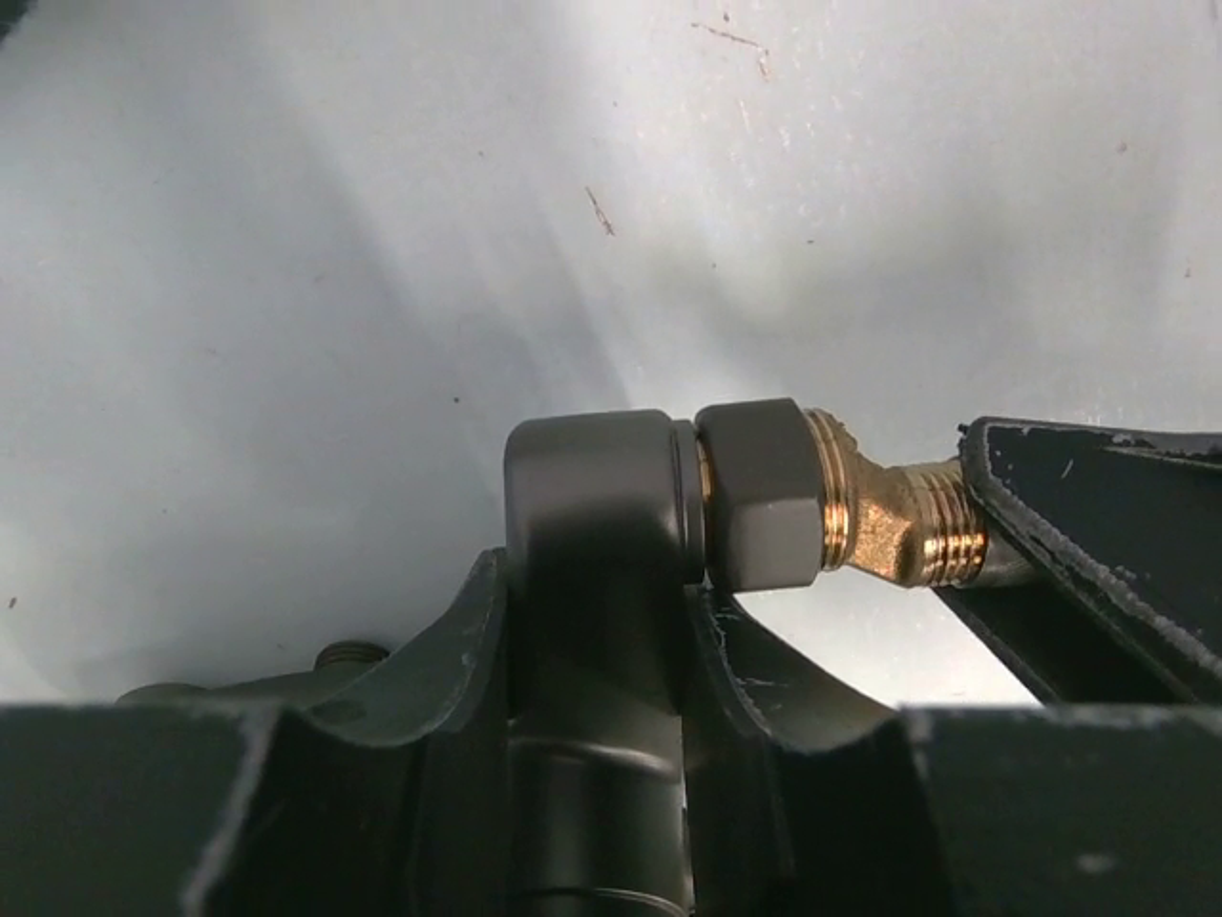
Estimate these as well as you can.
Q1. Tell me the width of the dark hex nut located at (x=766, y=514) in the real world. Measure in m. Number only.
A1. 0.016

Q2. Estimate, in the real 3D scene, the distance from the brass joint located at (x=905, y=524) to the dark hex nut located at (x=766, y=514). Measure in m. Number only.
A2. 0.024

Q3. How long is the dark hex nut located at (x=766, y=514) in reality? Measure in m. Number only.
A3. 0.028

